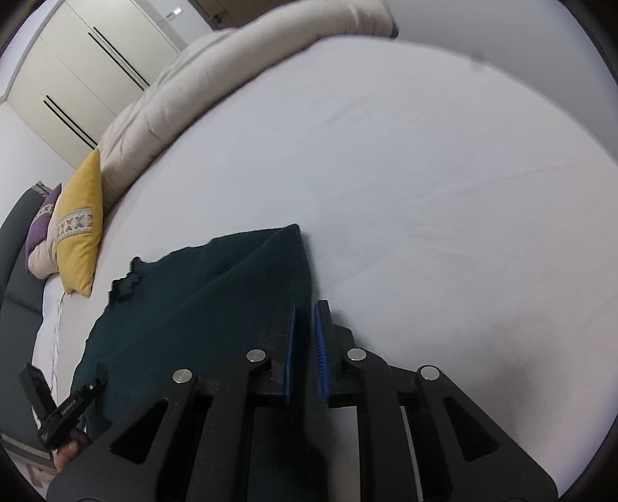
### Which is the more distant of the spot at column 259, row 388 and the spot at column 458, row 197?
a. the spot at column 458, row 197
b. the spot at column 259, row 388
a

### Of the spot at column 460, row 177 and the spot at column 441, row 307, is the latter farther from the camera?
a. Yes
b. No
b

### From the camera, how far is the spot at column 461, row 314?
a. 66mm
b. 104mm
c. 164mm
b

### Estimate how far from the lens the spot at column 340, row 311 is.
a. 144mm
b. 558mm
c. 283mm
a

